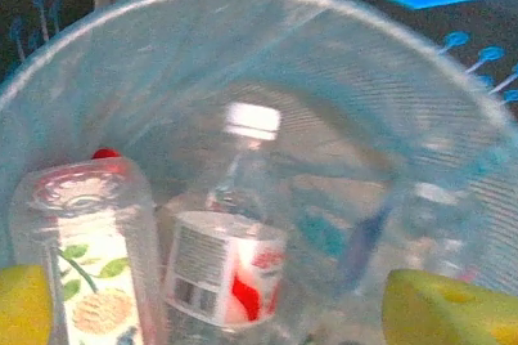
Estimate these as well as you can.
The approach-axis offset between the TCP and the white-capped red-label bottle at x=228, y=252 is 135 millimetres.
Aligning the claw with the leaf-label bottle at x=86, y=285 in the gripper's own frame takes 49 millimetres to the left and 73 millimetres down.
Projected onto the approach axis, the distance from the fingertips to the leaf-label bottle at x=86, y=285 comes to 71 millimetres.
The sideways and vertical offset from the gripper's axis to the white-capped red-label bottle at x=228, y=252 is 7 millimetres to the right and 115 millimetres down.
